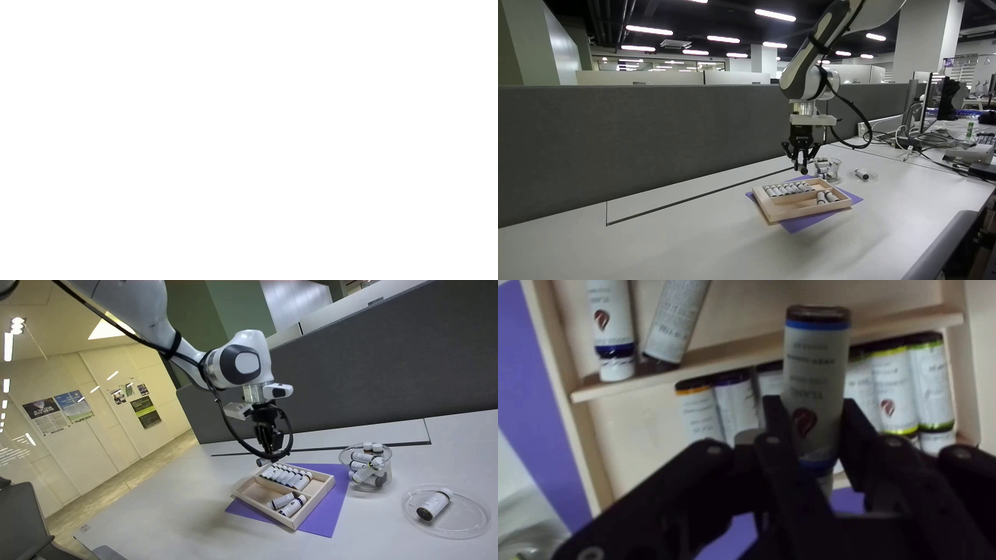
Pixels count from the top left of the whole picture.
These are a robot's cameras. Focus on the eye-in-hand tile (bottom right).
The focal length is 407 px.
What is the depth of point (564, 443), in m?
0.274
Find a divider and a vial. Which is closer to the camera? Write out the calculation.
Divider: at (724, 359), depth ≈ 24.7 cm
Vial: at (815, 366), depth ≈ 14.8 cm
Compare the depths: 14.8 < 24.7
Closer: vial
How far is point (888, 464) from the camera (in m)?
0.116
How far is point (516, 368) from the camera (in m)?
0.263
